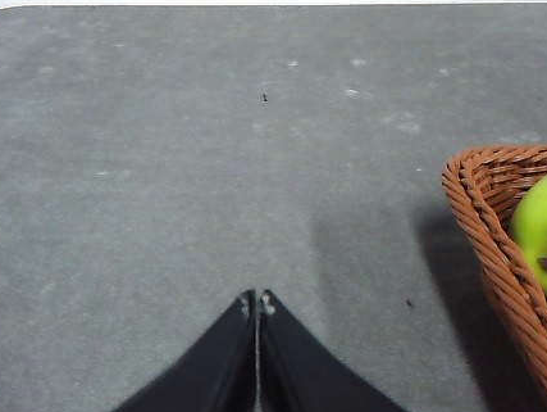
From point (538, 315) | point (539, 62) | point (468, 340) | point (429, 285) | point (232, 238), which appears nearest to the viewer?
point (538, 315)

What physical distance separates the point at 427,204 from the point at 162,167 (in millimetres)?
182

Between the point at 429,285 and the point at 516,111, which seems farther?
the point at 516,111

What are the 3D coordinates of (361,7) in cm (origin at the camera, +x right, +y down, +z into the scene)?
(11.0, -24.8, 72.4)

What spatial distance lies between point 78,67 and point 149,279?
324 mm

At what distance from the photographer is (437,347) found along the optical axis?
0.279 m

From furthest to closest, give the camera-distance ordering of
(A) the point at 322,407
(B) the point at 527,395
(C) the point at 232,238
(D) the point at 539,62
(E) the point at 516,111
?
(D) the point at 539,62 > (E) the point at 516,111 > (C) the point at 232,238 > (B) the point at 527,395 > (A) the point at 322,407

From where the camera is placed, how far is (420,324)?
290 mm

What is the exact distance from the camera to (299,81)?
0.537 m

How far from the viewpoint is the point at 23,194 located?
377mm

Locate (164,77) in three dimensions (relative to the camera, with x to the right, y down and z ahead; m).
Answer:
(-0.102, -0.120, 0.538)

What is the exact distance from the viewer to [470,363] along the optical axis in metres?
0.271

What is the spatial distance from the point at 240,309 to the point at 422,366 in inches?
6.90

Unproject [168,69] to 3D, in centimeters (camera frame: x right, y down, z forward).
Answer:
(-10.1, -13.1, 55.3)

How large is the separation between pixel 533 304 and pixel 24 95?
44.5cm

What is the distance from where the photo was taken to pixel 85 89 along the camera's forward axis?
51.4cm

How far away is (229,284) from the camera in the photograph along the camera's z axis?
31.1cm

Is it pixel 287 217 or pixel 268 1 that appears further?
pixel 268 1

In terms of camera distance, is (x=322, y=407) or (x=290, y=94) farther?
(x=290, y=94)

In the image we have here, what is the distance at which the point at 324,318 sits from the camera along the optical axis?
291 millimetres

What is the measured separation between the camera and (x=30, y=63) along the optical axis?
1.848 feet

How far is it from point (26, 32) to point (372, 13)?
403mm

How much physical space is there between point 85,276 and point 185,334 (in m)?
0.072
